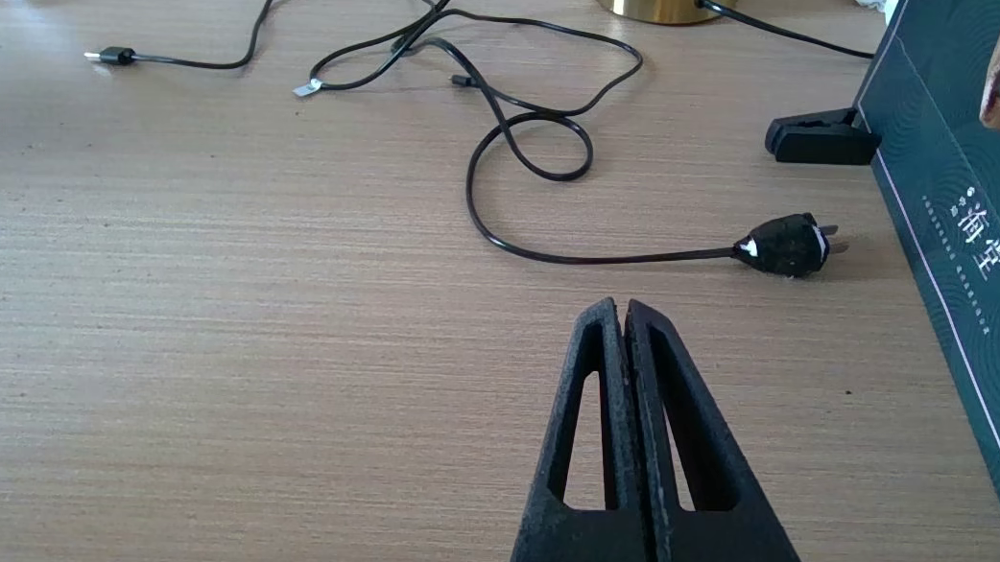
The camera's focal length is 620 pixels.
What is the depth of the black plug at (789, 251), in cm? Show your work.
Real span: about 3.5 cm
Edge pixels: (774, 219), (802, 276)
Span in the image = sqrt((802 - 774)^2 + (276 - 219)^2) = 64 px
Distance = focal length * real span / span in the image = 620 * 3.5 / 64 = 33.9 cm
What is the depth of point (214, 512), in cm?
25.6
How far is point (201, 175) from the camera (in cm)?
37.4
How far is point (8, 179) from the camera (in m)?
0.36
